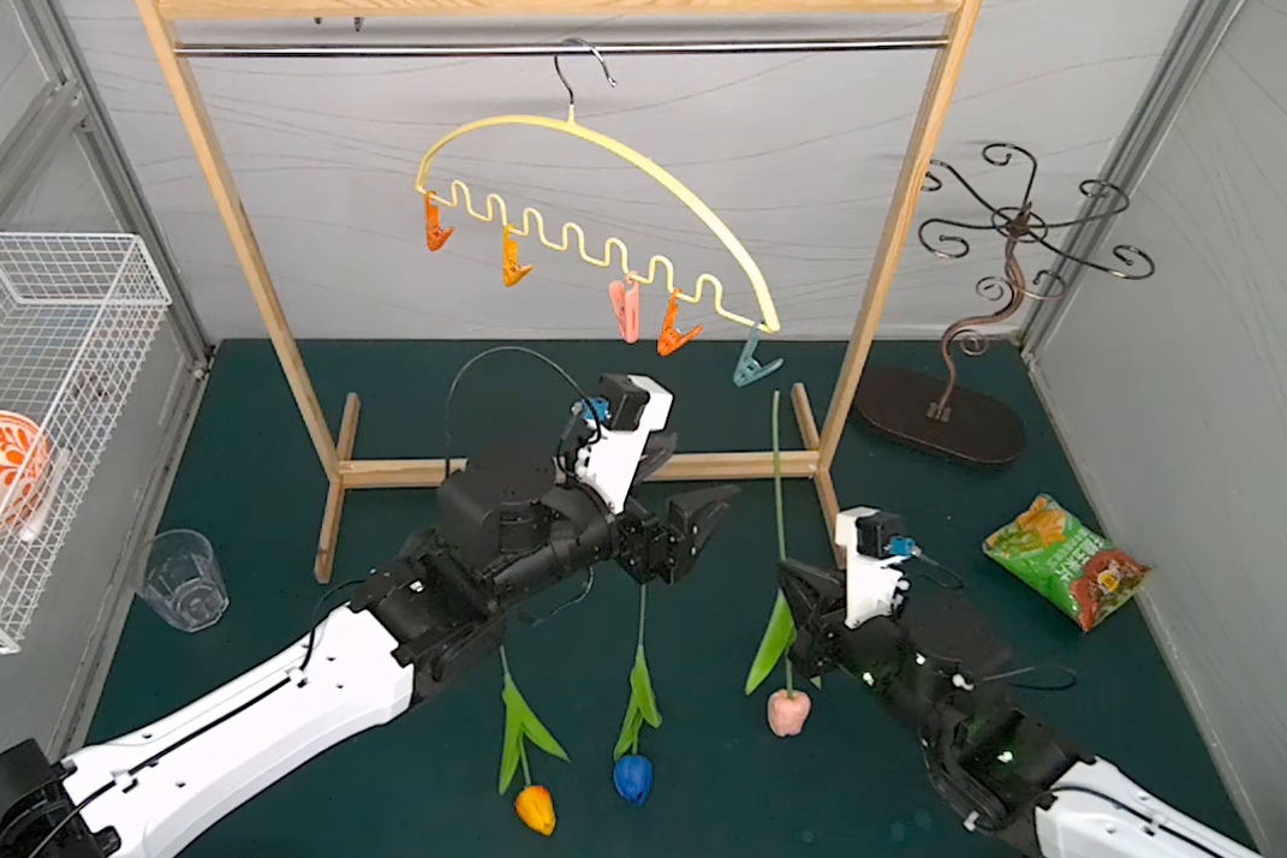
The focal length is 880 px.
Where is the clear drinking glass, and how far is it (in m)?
(182, 583), 0.992 m
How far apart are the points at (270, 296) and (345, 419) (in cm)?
30.8
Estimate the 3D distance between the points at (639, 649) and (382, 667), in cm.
47.4
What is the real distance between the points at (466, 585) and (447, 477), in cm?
8.0
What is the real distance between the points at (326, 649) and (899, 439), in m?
0.837
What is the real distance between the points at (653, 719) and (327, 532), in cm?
43.0
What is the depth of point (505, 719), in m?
0.889
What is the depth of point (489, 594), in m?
0.558
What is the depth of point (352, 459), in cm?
111.9
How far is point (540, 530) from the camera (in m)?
0.557
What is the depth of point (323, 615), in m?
0.536
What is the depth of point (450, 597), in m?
0.575
